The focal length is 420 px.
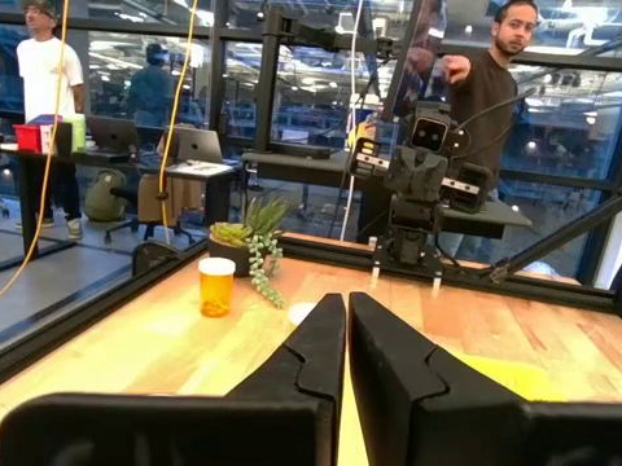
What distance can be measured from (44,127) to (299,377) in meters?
2.62

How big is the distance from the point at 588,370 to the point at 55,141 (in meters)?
2.45

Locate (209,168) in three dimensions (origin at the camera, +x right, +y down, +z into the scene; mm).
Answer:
(-535, -336, 2191)

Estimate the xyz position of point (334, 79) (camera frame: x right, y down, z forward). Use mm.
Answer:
(160, -1045, 2874)

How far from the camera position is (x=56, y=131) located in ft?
7.07

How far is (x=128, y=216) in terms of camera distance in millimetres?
3665

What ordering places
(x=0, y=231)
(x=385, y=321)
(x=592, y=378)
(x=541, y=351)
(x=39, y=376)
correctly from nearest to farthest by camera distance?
(x=385, y=321)
(x=39, y=376)
(x=592, y=378)
(x=541, y=351)
(x=0, y=231)

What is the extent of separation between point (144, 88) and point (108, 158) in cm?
127.5

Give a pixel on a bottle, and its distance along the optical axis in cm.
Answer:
(214, 285), 53.0 cm

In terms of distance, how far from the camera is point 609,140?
9.005 feet

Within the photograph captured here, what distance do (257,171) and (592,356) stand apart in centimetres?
89.5

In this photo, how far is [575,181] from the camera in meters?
2.82

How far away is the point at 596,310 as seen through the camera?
0.72 meters

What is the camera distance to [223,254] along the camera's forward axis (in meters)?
0.66

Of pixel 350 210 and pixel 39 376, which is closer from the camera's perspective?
pixel 39 376

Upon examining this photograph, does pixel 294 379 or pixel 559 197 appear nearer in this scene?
pixel 294 379

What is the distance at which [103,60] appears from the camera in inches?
125.21

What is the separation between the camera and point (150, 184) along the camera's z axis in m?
2.88
